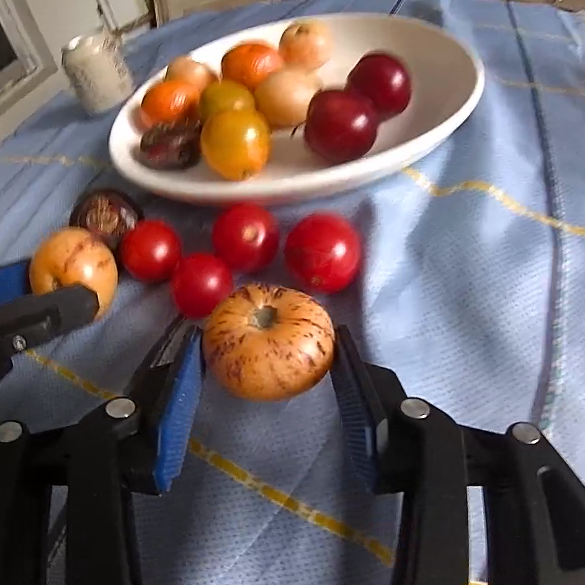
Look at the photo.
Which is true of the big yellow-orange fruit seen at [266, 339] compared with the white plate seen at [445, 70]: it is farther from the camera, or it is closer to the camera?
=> Closer
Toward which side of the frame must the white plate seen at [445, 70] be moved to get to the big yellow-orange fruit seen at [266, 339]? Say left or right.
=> Left
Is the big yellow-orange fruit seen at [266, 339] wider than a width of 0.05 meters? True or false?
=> False
